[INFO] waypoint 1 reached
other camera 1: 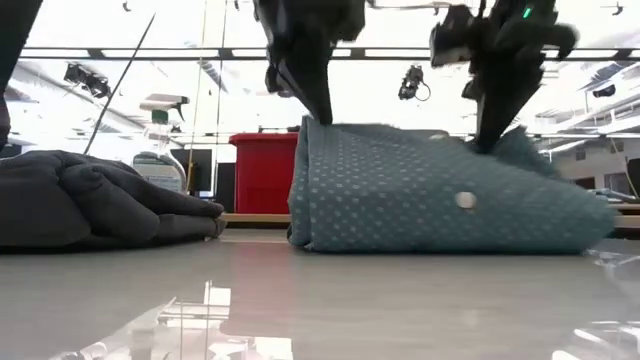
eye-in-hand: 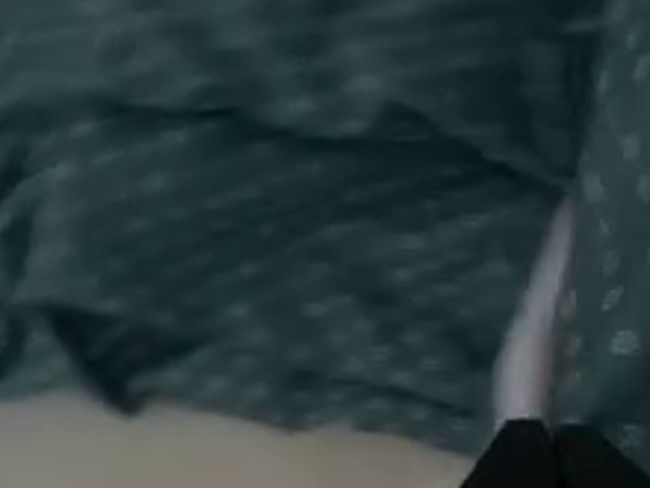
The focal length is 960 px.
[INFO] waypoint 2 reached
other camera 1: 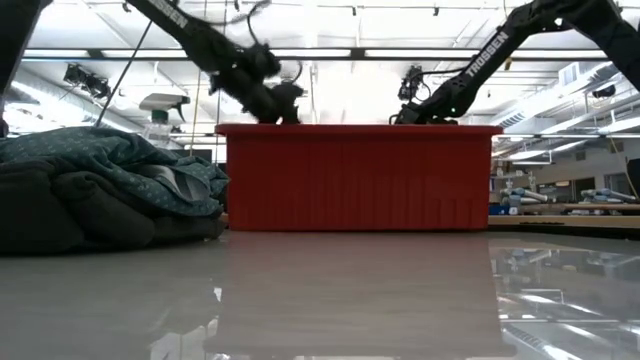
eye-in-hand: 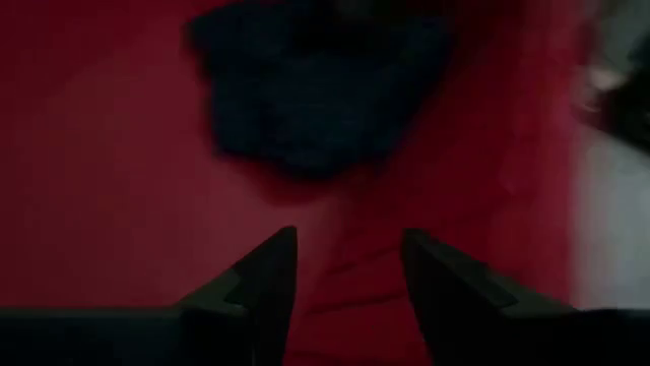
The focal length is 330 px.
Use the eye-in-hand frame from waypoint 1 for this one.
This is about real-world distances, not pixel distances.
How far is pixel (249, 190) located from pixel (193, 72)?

approx. 2.9 centimetres

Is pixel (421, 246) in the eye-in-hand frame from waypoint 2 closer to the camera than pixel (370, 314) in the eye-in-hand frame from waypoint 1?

yes

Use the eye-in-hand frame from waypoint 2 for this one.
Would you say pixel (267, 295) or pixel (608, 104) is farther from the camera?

pixel (608, 104)

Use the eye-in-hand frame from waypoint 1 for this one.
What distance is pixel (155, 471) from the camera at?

approx. 25.0 centimetres

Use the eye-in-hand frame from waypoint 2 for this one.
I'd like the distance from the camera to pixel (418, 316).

approx. 9.3 centimetres

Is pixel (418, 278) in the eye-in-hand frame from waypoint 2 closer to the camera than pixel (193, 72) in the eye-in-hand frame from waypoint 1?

yes

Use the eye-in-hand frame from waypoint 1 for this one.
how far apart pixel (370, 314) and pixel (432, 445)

approx. 3.5 centimetres

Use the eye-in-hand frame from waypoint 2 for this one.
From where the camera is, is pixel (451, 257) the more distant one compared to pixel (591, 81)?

no

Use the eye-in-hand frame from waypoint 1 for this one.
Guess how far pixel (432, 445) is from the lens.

approx. 22.5 centimetres

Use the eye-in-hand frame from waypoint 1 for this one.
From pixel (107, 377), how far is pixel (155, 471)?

approx. 2.7 centimetres

